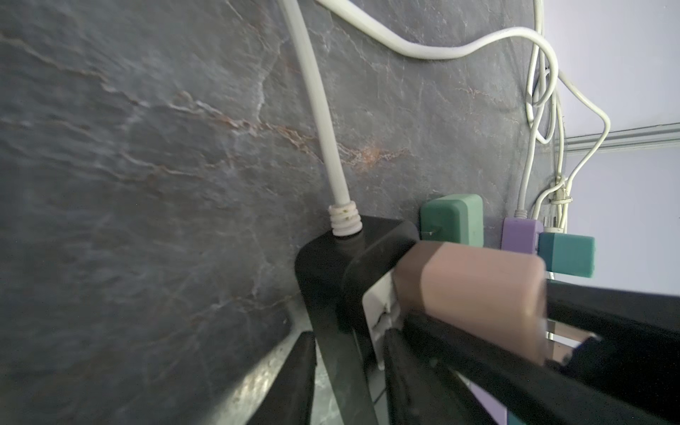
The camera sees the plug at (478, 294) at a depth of 7.3cm.
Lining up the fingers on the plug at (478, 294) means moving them 4.1cm right and 3.3cm up.
